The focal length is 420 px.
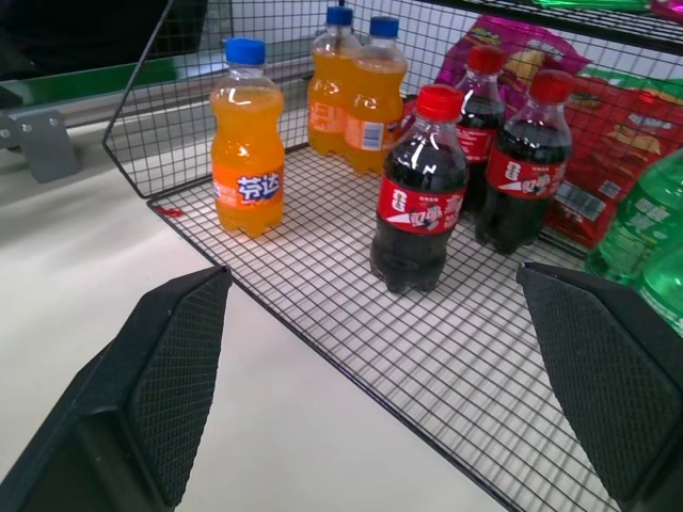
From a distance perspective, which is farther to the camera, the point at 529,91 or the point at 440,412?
the point at 529,91

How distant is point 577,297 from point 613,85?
419 mm

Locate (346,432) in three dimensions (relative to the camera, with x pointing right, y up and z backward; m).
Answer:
(0.005, -0.107, -0.251)

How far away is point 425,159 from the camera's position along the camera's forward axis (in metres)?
0.282

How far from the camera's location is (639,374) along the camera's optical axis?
6.2 centimetres

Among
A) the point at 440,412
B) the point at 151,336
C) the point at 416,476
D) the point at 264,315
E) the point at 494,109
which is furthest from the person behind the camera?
the point at 494,109

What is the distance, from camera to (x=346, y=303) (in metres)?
0.336

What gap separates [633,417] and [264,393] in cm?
23.1

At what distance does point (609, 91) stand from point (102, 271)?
482 millimetres

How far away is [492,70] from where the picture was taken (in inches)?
14.14

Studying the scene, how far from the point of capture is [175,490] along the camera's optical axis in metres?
0.070

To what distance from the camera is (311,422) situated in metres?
0.254

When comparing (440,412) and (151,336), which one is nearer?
(151,336)

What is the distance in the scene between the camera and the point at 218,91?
0.330 m

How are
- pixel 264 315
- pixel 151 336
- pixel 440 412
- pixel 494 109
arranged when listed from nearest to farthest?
pixel 151 336
pixel 440 412
pixel 264 315
pixel 494 109

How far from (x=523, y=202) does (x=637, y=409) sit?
1.051 feet

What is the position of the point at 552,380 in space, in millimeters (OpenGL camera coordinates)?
(45, -26, -87)

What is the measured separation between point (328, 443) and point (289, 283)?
0.454 feet

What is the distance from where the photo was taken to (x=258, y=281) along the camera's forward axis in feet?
1.135

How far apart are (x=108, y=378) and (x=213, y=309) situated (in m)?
0.031

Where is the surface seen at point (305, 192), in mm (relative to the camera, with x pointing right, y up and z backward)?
(-34, 67, -457)

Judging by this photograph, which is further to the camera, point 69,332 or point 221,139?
point 221,139

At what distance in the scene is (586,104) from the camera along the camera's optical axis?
0.408 meters
